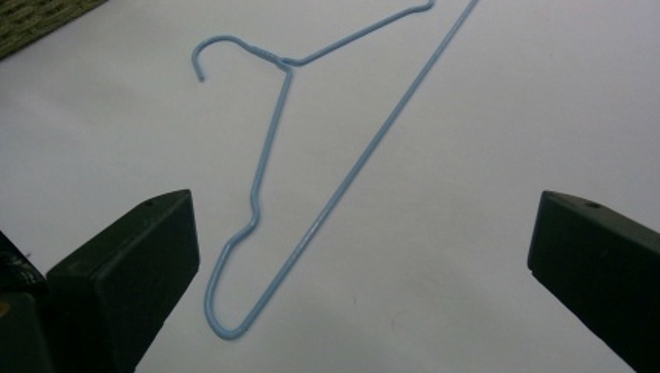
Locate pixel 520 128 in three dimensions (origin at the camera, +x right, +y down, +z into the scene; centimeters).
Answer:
(14.3, -4.3, 25.2)

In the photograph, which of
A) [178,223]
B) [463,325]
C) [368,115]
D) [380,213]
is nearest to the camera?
[178,223]

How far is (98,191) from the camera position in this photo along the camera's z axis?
0.24 metres

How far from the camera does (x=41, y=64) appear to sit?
1.051 feet

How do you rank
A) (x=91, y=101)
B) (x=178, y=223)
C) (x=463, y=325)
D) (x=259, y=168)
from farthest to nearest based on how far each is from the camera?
(x=91, y=101) > (x=259, y=168) > (x=463, y=325) > (x=178, y=223)

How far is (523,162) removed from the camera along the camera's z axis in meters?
0.24

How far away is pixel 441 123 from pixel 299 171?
0.11 metres

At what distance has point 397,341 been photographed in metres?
0.18

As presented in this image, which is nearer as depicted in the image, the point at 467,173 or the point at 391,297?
the point at 391,297

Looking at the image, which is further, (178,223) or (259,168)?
(259,168)

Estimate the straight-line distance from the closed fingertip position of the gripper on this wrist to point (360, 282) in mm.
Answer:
102

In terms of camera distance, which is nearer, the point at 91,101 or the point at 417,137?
the point at 417,137

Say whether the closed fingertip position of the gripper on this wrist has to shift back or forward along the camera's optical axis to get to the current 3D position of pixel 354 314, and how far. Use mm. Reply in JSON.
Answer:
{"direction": "forward", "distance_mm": 80}

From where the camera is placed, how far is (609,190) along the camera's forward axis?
0.22 meters

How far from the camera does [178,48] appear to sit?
1.059ft

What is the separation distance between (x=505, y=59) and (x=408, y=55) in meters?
0.08

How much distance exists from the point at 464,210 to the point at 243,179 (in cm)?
15.3

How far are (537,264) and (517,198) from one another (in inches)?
5.92

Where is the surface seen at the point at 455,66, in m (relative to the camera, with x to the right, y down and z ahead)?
(0.108, -0.103, 0.289)

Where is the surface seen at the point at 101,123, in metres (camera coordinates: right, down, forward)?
(-0.188, -0.052, 0.278)

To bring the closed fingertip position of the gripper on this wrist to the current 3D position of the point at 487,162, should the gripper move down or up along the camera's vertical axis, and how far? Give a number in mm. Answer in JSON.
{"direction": "up", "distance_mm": 23}

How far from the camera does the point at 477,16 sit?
0.32 metres

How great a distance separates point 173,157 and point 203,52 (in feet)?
0.40

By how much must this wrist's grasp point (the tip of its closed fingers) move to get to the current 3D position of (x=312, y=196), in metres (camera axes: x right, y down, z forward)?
(-0.021, 0.001, 0.120)

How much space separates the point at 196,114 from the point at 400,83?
0.561ft

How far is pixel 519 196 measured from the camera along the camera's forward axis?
22.3cm

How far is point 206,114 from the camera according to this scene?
0.28m
